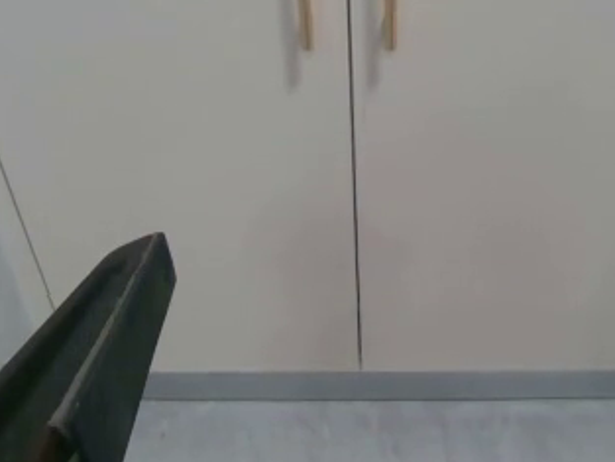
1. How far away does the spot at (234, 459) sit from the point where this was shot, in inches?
36.7
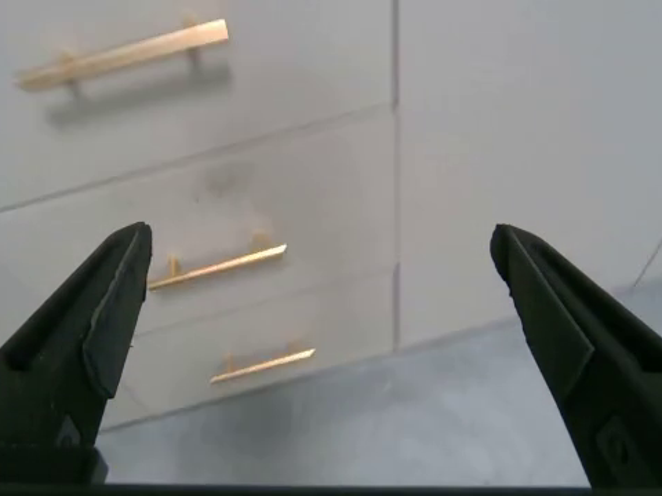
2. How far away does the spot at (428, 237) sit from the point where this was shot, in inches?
20.4
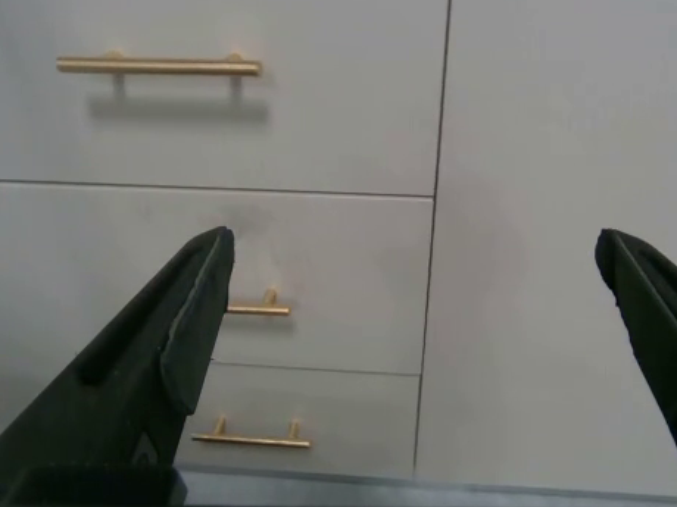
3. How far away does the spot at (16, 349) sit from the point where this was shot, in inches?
23.5
